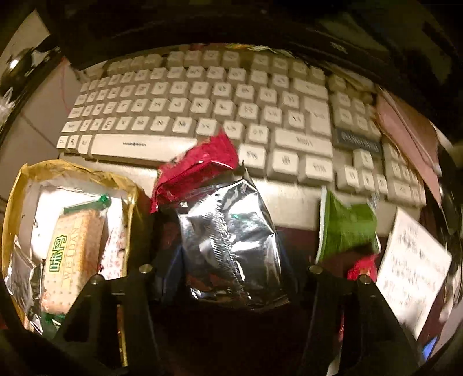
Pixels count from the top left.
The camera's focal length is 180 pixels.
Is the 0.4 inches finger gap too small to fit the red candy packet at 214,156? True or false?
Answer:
True
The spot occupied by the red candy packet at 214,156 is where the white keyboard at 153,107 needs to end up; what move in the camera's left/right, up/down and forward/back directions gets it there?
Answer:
2.2 inches to the right, 2.0 inches down, 1.4 inches back
